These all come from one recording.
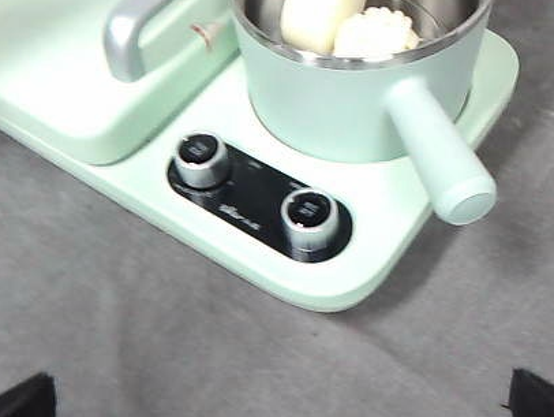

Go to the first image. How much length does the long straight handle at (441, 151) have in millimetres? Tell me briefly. The object referred to as the long straight handle at (441, 151) is roughly 86mm long.
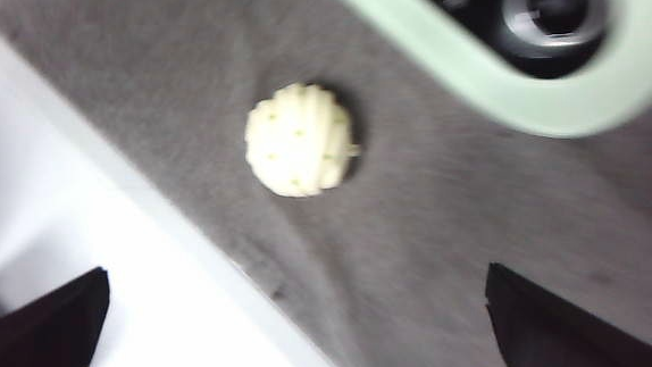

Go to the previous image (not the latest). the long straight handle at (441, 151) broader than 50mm no
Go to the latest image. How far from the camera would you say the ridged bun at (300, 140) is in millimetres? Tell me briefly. The ridged bun at (300, 140) has a depth from the camera of 247mm.
